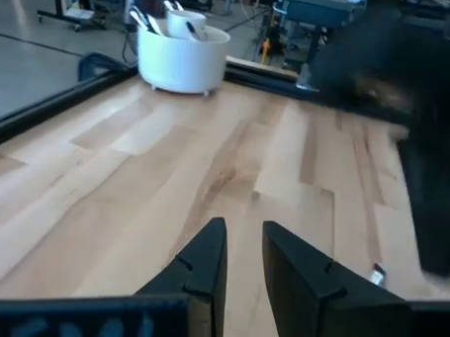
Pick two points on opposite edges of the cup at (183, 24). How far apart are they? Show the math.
Physical span ≈ 6.0 cm
Opposite edges: (166, 24), (205, 24)
Span in the image = 205 - 166 = 39 px
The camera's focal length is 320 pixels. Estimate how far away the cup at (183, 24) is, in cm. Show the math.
Depth = focal length × physical span / span in the image = 320 × 6.0 / 39 = 49.2 cm
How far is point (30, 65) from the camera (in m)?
2.735
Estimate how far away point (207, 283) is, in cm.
6.5
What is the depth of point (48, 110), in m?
0.404
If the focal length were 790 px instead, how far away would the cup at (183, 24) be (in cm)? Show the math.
Depth = focal length × physical span / span in the image = 790 × 6.0 / 39 = 121.5 cm
